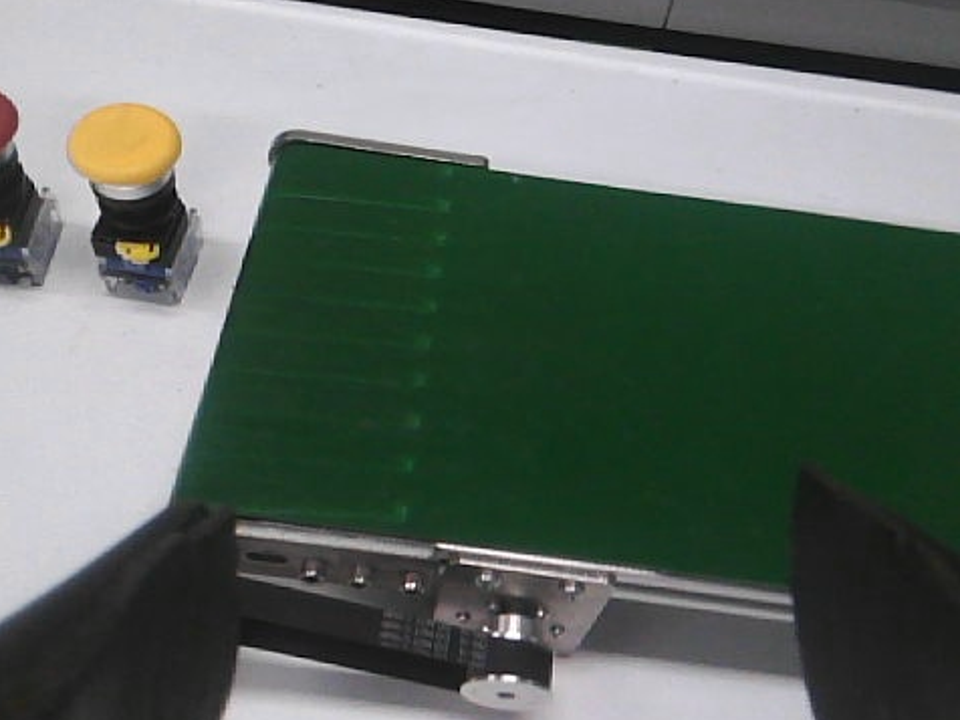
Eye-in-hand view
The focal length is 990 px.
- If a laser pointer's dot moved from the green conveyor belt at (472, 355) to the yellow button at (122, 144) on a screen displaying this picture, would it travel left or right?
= left
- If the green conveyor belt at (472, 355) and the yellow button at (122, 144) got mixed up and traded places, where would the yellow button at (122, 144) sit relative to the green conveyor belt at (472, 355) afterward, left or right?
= right
